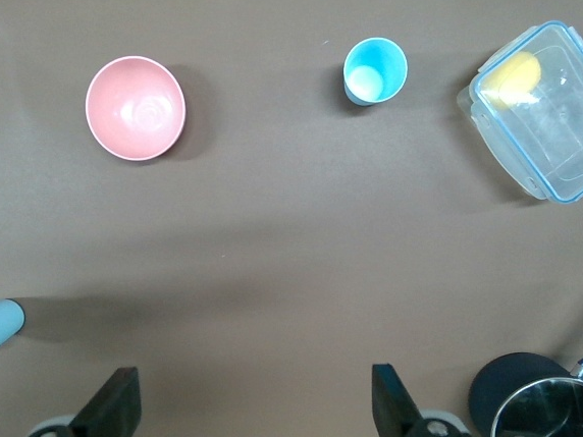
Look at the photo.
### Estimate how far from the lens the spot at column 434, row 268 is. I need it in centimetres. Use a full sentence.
The camera sees the spot at column 434, row 268 at a depth of 58.6 cm.

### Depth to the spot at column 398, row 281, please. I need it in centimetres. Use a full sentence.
Looking through the camera, the spot at column 398, row 281 is about 58.9 cm away.

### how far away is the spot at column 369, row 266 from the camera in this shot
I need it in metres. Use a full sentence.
Looking through the camera, the spot at column 369, row 266 is about 0.587 m away.

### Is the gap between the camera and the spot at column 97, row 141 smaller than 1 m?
Yep

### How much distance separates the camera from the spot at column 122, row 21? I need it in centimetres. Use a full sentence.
The distance from the camera to the spot at column 122, row 21 is 55.5 cm.

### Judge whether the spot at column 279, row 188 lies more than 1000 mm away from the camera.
Nope

